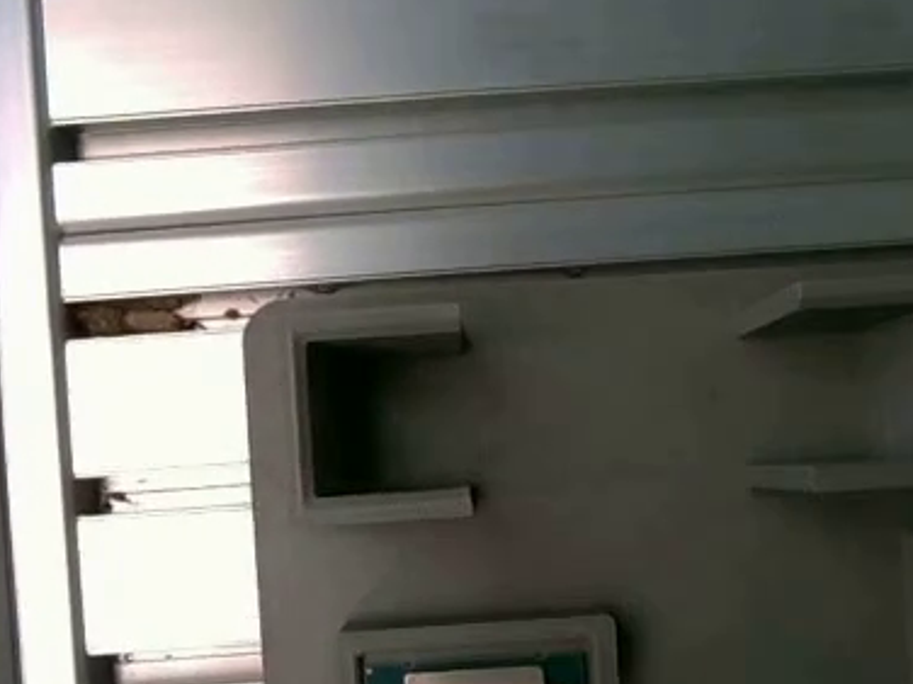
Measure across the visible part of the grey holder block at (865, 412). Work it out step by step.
Physical size ≈ 3.7 cm
Edge pixels: (856, 280), (871, 488)
Size in the image = sqrt((871 - 856)^2 + (488 - 280)^2) = 209 px
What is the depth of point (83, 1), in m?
0.215
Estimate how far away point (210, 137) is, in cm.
21.8
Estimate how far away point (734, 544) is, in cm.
20.9
